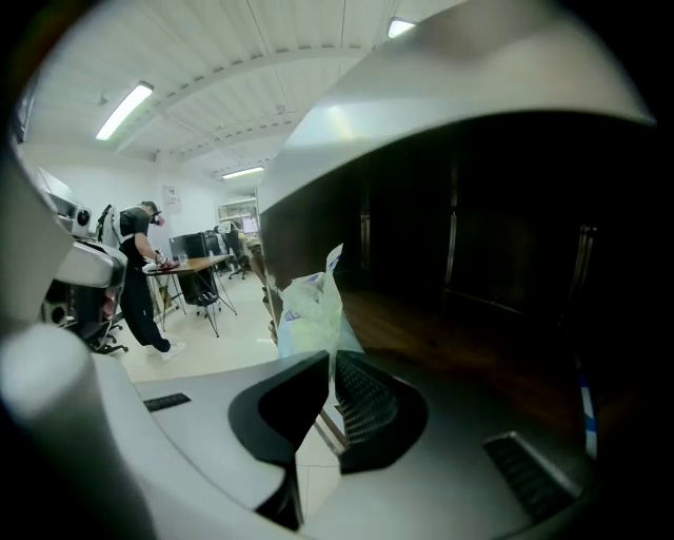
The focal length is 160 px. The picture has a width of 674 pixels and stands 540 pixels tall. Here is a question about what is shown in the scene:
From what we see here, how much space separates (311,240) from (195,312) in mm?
2216

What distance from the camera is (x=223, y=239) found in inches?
105.23

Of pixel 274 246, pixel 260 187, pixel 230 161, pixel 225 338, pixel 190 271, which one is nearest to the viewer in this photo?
pixel 260 187

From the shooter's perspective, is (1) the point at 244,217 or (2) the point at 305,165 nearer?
(2) the point at 305,165

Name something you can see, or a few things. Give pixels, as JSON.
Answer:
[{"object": "packet", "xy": [311, 307]}, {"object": "person", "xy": [140, 280]}]

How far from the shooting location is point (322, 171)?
5.46 inches

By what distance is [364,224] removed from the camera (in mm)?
642

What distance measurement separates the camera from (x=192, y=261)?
4.729ft

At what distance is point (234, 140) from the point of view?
6.808 ft

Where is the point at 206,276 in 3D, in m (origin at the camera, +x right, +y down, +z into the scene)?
(-1.672, 0.096, 1.721)

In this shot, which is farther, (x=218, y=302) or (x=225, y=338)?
(x=218, y=302)

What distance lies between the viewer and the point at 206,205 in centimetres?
293.0

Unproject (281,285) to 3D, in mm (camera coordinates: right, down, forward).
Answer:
(-176, 51, 494)

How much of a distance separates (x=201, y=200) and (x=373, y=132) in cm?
431.5

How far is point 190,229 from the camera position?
2578 mm

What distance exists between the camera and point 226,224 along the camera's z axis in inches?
101.40

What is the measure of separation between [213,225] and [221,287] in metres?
1.830

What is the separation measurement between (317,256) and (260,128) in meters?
3.029
